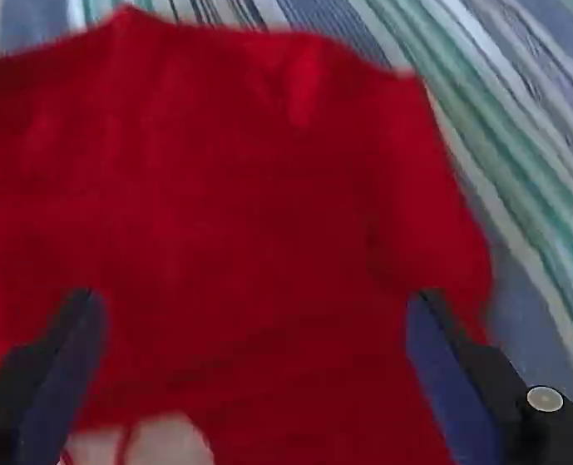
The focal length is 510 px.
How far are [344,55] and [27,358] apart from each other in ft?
0.835

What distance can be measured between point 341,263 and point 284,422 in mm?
75

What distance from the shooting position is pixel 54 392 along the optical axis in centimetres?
8.0

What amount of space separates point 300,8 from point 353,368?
23.7cm

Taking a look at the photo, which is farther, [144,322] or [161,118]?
[161,118]

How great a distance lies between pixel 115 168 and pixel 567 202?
0.243m

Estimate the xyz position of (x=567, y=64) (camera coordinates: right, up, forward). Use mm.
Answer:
(206, 114, 319)

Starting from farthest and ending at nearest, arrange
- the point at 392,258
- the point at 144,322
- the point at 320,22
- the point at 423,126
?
the point at 320,22 > the point at 423,126 > the point at 392,258 > the point at 144,322

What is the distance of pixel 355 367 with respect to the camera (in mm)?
204

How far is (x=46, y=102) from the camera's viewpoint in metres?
0.253

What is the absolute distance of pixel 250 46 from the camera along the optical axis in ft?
0.944

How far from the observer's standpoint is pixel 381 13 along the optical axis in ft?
1.081

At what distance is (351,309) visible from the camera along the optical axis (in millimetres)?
216

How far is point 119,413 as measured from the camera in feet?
0.610

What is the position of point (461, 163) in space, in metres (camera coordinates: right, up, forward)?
(0.097, 0.036, 0.271)

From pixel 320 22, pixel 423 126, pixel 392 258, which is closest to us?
pixel 392 258

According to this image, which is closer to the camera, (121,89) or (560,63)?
(121,89)

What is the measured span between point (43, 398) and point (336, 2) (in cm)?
32.6

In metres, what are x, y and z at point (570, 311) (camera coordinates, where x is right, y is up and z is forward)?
(0.143, -0.044, 0.230)

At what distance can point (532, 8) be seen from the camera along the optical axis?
0.350m

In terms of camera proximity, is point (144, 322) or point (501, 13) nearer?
point (144, 322)

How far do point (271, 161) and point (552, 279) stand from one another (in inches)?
6.11

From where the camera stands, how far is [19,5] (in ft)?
1.019
